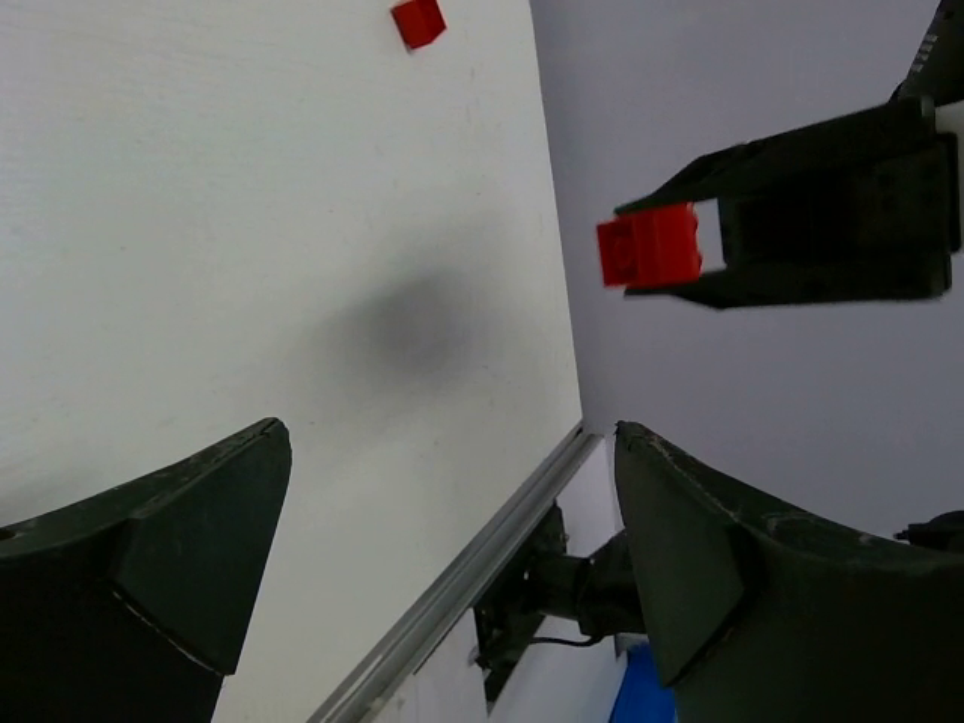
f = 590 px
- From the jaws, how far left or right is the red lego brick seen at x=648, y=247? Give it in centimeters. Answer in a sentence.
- Centering the tool tip on the red lego brick seen at x=648, y=247 calls for a sideways translation of 8.2 cm to the right.
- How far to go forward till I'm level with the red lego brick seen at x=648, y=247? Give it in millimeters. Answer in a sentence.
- Ignoring sideways offset, the red lego brick seen at x=648, y=247 is ahead of the fingertips along the approach axis by 123 mm.
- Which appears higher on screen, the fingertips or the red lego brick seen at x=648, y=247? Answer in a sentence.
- In the picture, the red lego brick seen at x=648, y=247 appears higher than the fingertips.
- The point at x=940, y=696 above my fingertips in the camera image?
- No.
